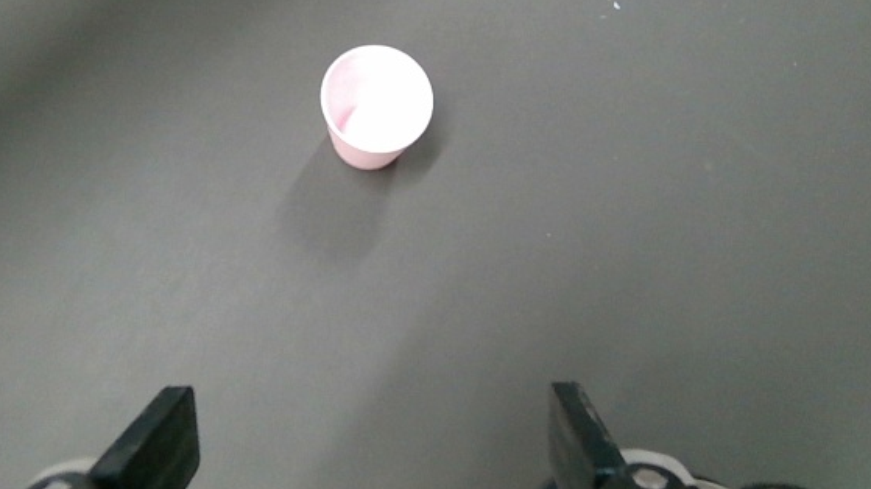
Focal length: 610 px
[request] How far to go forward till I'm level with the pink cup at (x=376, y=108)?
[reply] 304 millimetres along the approach axis.
